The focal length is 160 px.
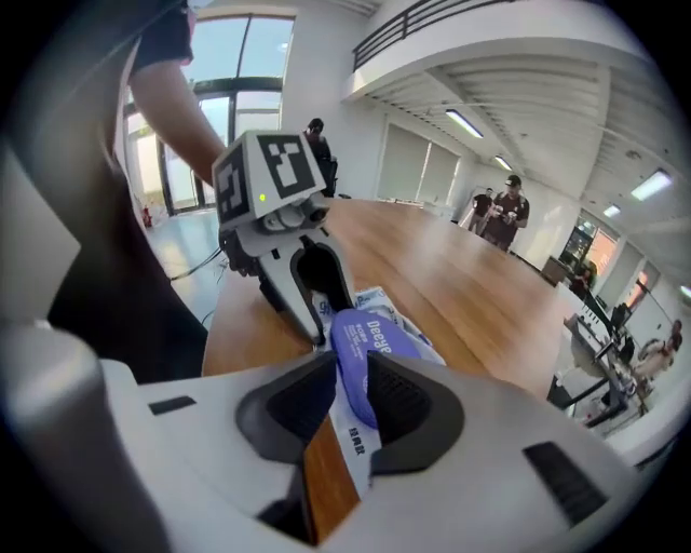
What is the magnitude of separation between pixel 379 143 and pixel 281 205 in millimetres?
4602

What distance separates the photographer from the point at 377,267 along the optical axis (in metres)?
0.322

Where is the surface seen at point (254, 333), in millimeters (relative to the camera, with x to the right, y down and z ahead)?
(-108, 72, 170)

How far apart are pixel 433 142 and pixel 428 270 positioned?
5.704 meters

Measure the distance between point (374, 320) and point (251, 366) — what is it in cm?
13.6

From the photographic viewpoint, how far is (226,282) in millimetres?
231

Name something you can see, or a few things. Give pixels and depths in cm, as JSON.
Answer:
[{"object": "purple lid", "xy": [366, 341], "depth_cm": 14.5}]

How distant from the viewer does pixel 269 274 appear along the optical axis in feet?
0.421

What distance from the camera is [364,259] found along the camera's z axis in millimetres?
340

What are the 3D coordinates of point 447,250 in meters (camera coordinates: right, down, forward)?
(0.316, -0.069, 0.460)

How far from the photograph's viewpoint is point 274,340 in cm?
16.8

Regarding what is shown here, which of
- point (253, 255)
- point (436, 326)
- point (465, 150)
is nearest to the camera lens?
point (253, 255)

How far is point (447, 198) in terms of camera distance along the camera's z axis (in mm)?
5189

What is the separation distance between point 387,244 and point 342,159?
3.882 metres

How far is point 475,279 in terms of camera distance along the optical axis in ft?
1.113

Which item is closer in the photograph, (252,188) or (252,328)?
(252,188)

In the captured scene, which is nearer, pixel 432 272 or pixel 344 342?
pixel 344 342

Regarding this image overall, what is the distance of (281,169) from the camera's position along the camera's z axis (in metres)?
0.112
